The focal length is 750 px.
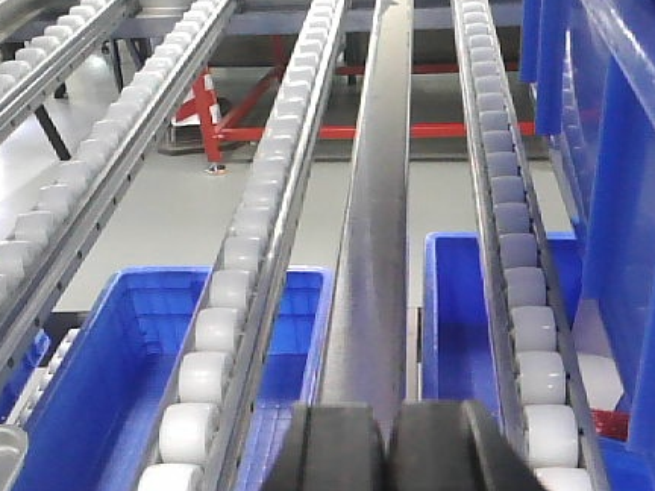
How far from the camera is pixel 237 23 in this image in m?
1.061

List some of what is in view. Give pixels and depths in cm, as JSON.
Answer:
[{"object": "steel divider bar", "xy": [373, 215], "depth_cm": 50.7}]

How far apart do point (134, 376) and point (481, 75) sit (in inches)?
30.17

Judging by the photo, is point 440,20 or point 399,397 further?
point 440,20

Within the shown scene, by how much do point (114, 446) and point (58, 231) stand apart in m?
0.591

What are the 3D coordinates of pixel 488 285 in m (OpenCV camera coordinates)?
(0.099, 0.025, 0.456)

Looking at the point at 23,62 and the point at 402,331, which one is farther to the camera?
the point at 23,62

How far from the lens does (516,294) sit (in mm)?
424

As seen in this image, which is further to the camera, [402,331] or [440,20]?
[440,20]

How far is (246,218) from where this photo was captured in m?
0.509

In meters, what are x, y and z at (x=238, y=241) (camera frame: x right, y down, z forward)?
(-0.055, -0.002, 0.479)

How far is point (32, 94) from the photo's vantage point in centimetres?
74.5

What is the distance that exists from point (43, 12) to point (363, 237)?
2.431ft

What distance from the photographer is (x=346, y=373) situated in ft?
1.203

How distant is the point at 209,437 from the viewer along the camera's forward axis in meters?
0.345

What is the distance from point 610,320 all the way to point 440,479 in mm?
302

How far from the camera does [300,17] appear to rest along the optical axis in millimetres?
1050

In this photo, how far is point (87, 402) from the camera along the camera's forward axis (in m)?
1.036
